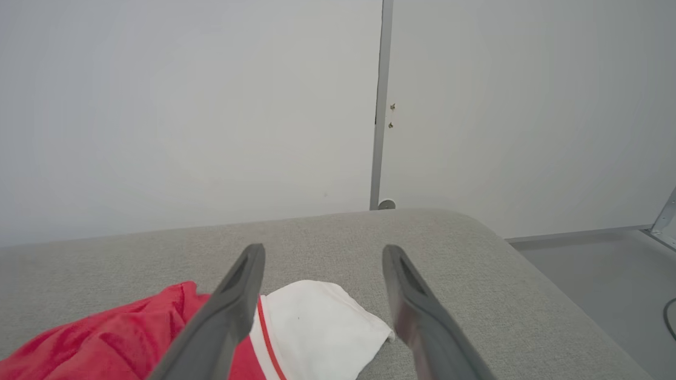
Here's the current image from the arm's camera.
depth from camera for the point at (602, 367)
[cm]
24.8 centimetres
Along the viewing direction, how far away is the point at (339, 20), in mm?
503 millimetres
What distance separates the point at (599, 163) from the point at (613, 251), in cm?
39.4 centimetres
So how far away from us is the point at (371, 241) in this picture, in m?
0.398 metres
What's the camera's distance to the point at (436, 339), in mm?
74 millimetres
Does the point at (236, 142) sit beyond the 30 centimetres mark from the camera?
yep
